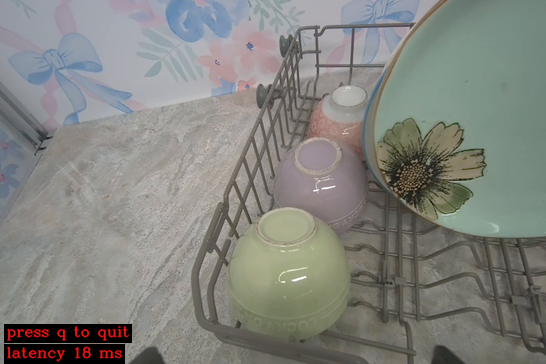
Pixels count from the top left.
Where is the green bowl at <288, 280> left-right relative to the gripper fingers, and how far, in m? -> 0.003 meters to the left.
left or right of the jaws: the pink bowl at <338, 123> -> Right.
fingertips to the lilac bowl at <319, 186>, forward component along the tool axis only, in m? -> ~0.193 meters.
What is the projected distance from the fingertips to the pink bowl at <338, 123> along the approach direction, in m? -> ~0.272 meters.
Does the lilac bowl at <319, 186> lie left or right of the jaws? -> Right.
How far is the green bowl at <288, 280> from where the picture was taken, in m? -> ~0.205 meters.
